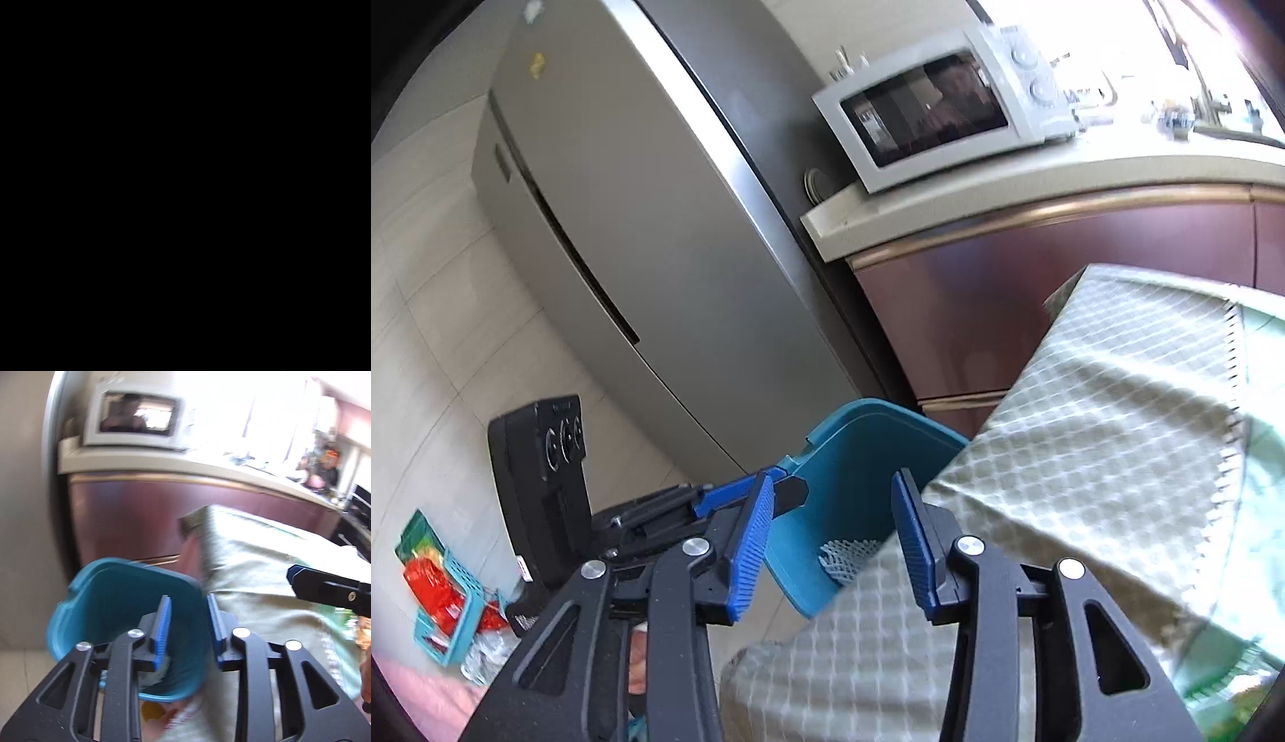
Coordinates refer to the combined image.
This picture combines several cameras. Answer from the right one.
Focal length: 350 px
The teal bin @ [857, 457] is how far from the camera? Reply in plain English. -> Approximately 397 mm.
The surface at [1030, 472] is how far from the camera? Reply in plain English. -> Approximately 166 mm.
The surface at [778, 137] is how far from the camera? Reply in plain English. -> Approximately 512 mm.
The surface at [1037, 255] is how far from the camera? Reply in plain English. -> Approximately 405 mm.
The surface at [556, 541] is how far from the camera? Reply in plain English. -> Approximately 101 mm.
